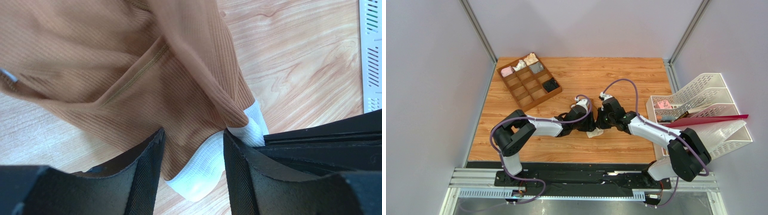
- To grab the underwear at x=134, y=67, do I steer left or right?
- left
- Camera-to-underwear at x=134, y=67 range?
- 4.8 inches
